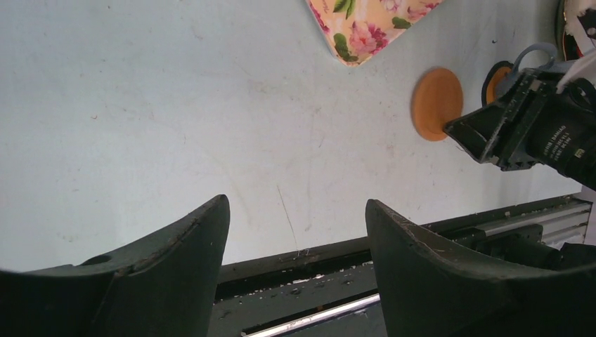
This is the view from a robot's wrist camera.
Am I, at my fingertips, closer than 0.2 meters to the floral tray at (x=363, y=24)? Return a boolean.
False
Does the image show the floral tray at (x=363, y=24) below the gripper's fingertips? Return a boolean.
False
